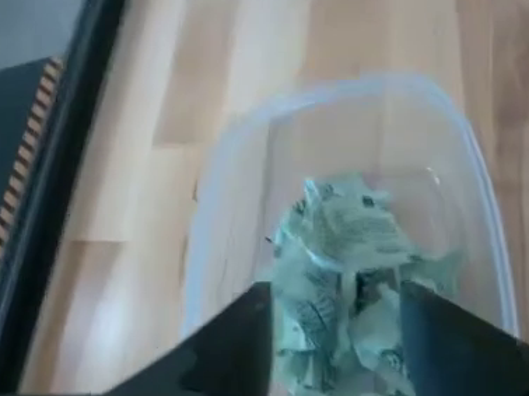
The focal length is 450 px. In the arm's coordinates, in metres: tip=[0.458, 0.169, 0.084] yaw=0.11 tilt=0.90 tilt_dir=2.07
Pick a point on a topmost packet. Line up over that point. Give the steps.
Topmost packet: pixel (326, 316)
Going straight down, the gripper lands at: (386, 338)
Offset right in the image: about -0.017 m
Offset up in the image: about 0.007 m
Image right, in the arm's axes = (cos(yaw), sin(yaw)) = (cos(0.11), sin(0.11)) = (0.994, 0.110)
Image up, in the arm's axes = (-sin(yaw), cos(yaw)) = (-0.110, 0.994)
Move = offset right * image right + offset up * image up = -0.017 * (0.994, 0.110) + 0.007 * (-0.110, 0.994) = (-0.018, 0.005) m
Target = tip + move = (0.458, 0.169) + (-0.018, 0.005) = (0.440, 0.174) m
Length of the move = sqrt((-0.018)^2 + 0.005^2) = 0.019 m
Lined up to begin with (within 0.02 m)? 0.019 < 0.02, so yes
